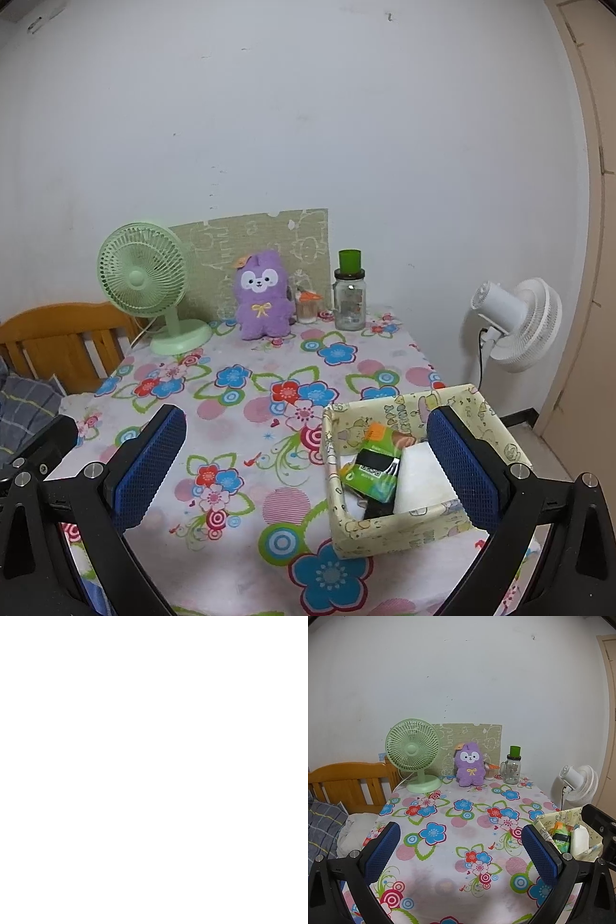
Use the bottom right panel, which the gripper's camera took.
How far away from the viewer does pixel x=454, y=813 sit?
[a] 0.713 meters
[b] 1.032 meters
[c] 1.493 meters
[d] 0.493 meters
[d]
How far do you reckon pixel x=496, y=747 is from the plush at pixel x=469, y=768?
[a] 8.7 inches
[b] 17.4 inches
[a]
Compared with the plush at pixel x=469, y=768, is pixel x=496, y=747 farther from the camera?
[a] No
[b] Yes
[b]
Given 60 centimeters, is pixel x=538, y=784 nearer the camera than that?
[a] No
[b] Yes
[a]
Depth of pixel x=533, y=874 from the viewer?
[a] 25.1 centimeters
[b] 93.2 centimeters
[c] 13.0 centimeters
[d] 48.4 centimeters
[a]
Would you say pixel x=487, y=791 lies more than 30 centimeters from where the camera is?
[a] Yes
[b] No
[a]
